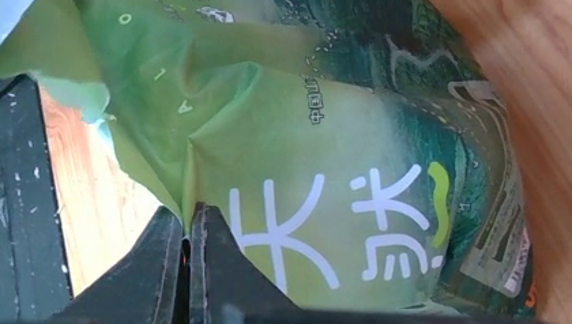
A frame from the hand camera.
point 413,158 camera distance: 6.7 inches.
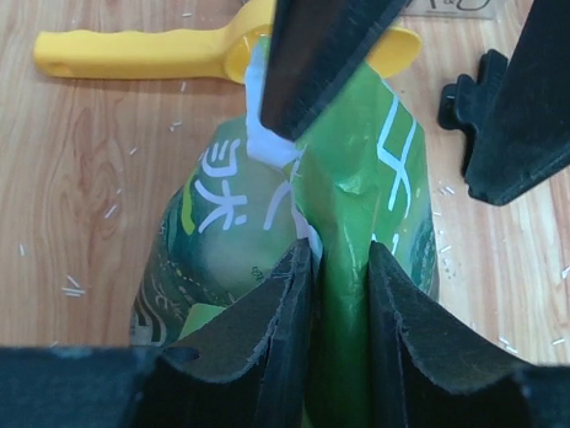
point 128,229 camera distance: 12.7 inches.
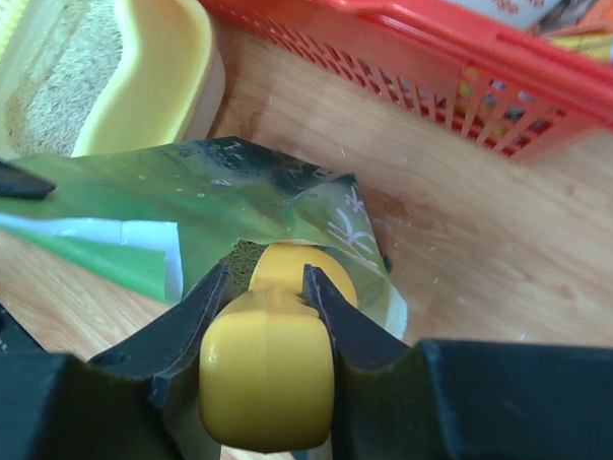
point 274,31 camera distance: 15.4 inches.
